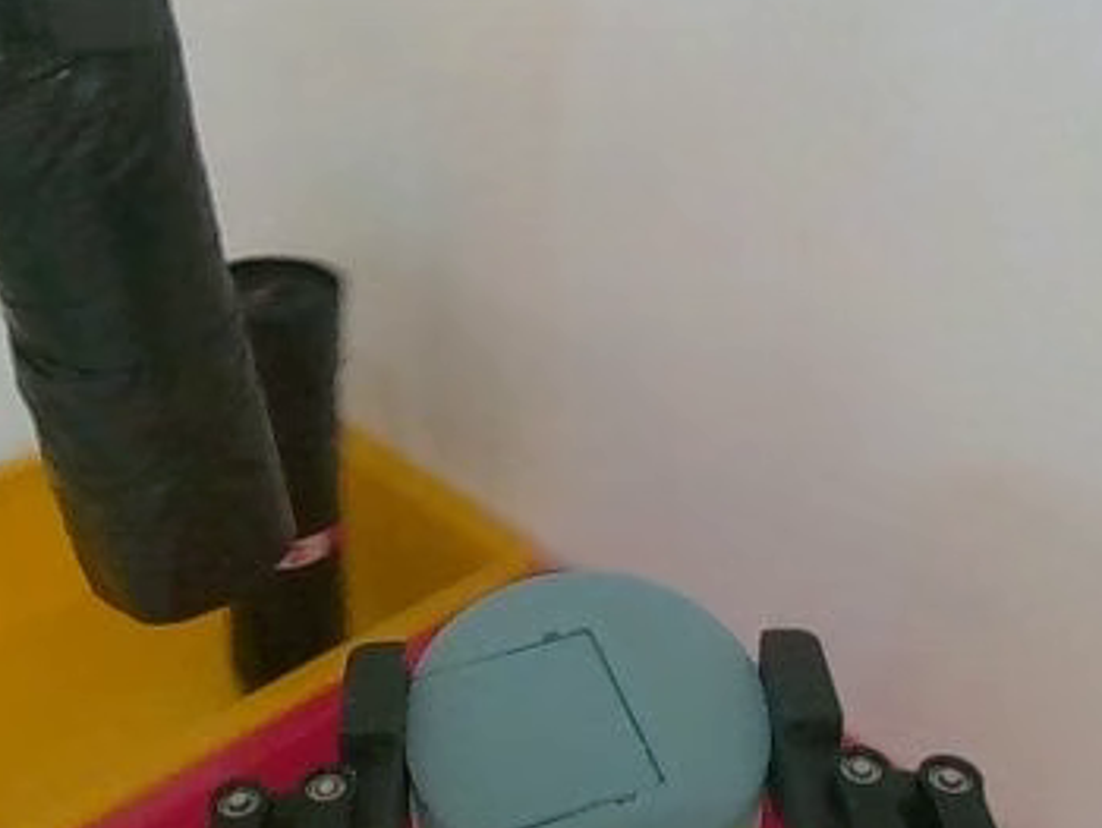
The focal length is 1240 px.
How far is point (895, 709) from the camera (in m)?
0.356
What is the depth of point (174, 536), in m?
0.287
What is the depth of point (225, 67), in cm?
48.5
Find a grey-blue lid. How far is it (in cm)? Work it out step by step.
Pixel: (580, 741)
Opposite edges: (411, 765), (769, 747)
Span in pixels = √((769 - 411)² + (765 - 747)²) = 358 px
Real span ≈ 4.6 cm
Depth = focal length × real span / span in pixels = 1240 × 4.6 / 358 = 15.9 cm
